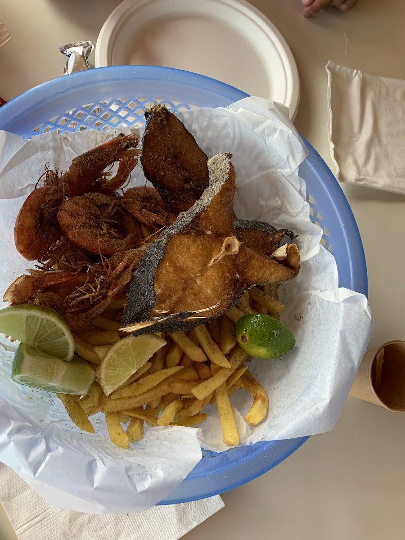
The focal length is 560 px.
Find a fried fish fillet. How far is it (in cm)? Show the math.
Position in the image: (200, 263)
Edge pixels: (132, 331), (235, 184)
Apparent size = sqrt((235 - 132)^2 + (331 - 184)^2) = 179 px
Real size: about 12.0 cm
Distance = focal length * real size / apparent size = 560 * 12.0 / 179 = 37.5 cm
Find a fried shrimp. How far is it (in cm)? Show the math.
Position in the image: (40, 218)
Edge pixels: (27, 258), (54, 172)
Apparent size = sqrt((54 - 27)^2 + (258 - 172)^2) = 90 px
Real size: about 6.8 cm
Distance = focal length * real size / apparent size = 560 * 6.8 / 90 = 42.3 cm
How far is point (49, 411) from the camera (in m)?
0.417
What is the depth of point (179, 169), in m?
0.427
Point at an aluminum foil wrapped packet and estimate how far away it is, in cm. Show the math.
Position in the image: (76, 56)
Edge pixels: (64, 74), (87, 41)
Apparent size = sqrt((87 - 64)^2 + (74 - 41)^2) = 40 px
Real size: about 3.5 cm
Distance = focal length * real size / apparent size = 560 * 3.5 / 40 = 49.0 cm
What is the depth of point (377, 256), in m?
0.519
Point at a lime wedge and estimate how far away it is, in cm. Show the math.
Position in the image: (51, 372)
Edge pixels: (12, 363), (92, 381)
Apparent size = sqrt((92 - 12)^2 + (381 - 363)^2) = 82 px
Real size: about 5.5 cm
Distance = focal length * real size / apparent size = 560 * 5.5 / 82 = 37.6 cm
